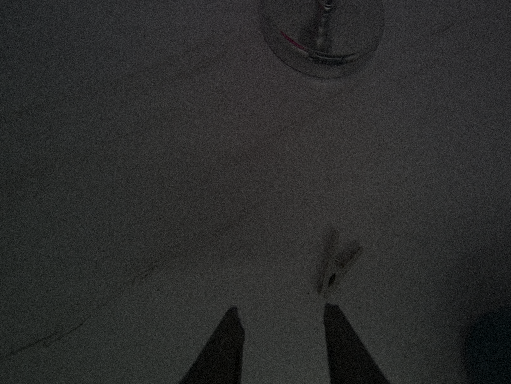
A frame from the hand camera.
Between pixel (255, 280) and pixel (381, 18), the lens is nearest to pixel (255, 280).
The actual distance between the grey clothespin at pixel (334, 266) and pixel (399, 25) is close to 0.297 metres.
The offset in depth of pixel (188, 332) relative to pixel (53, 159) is -0.028 metres.
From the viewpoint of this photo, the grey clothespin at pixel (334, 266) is 0.189 metres away.
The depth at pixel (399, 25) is 0.260 metres.
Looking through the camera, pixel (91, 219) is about 0.199 metres away.
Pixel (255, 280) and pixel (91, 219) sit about 0.150 metres from each other.
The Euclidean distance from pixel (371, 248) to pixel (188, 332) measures 0.177 metres.
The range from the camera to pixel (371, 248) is 0.199 metres.
